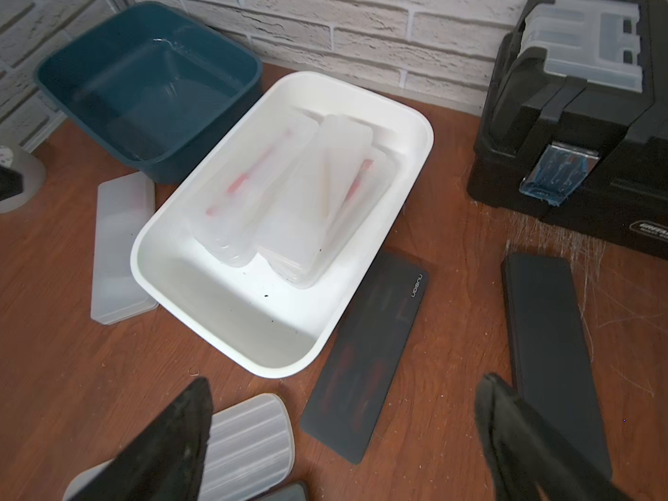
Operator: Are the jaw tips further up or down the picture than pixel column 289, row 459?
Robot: Up
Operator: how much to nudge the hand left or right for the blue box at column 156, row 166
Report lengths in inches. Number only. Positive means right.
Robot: -10.3
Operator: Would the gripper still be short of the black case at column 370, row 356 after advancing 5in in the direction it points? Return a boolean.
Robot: True
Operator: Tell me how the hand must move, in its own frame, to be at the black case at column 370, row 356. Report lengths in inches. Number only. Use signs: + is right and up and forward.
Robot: [0.9, -7.4, 6.9]
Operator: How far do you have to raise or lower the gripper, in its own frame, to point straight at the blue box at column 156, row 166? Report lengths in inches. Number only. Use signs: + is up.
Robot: -2.0
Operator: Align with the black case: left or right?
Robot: right
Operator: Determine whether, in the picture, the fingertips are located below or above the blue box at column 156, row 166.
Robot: Below
